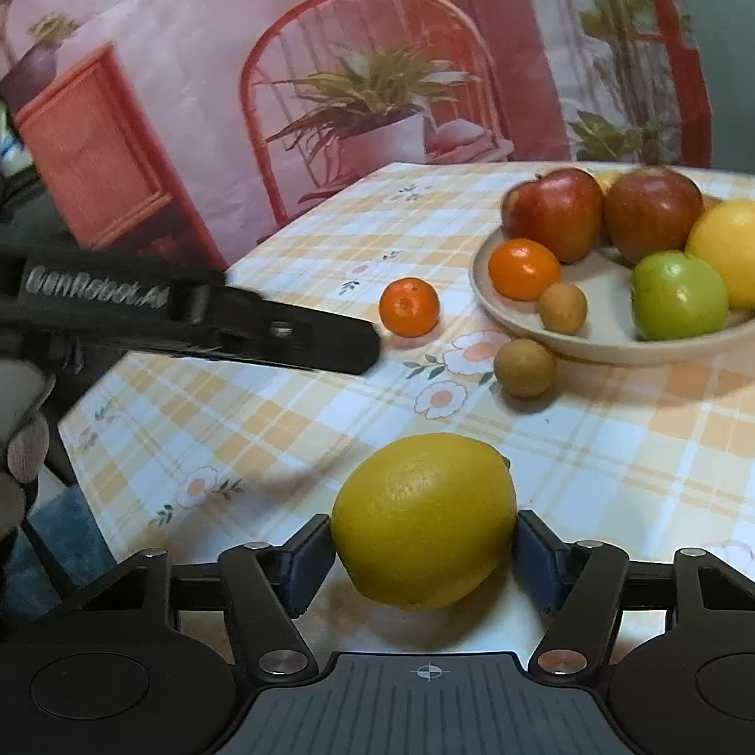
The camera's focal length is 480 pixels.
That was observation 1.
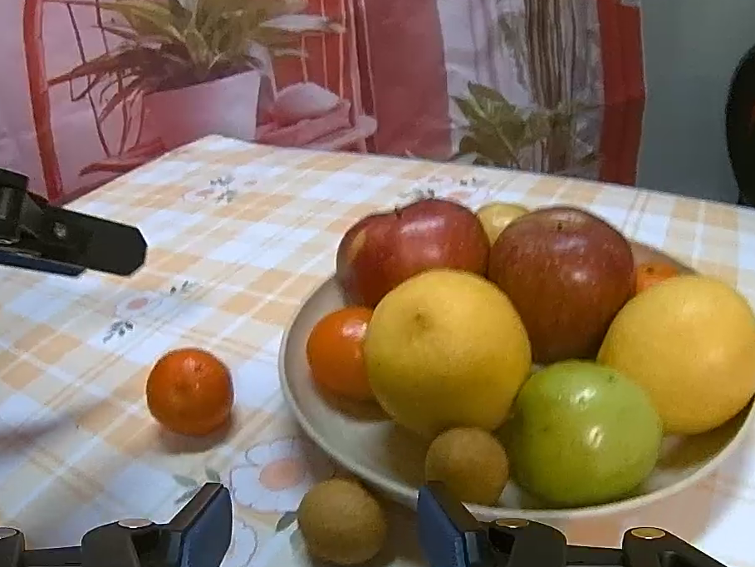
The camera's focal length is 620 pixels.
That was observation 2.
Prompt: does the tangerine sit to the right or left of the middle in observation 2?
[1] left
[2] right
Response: [1] left

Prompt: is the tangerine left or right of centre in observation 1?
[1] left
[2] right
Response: [2] right

